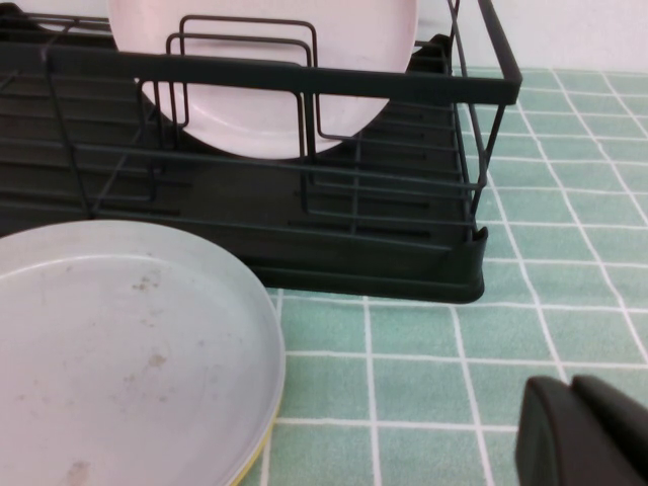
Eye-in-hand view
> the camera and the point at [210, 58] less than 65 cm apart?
Yes.
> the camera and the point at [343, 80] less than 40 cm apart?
Yes.
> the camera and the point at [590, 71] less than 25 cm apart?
No.
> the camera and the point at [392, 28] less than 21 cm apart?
No.
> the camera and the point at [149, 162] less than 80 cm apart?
Yes.
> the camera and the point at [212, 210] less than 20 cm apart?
No.
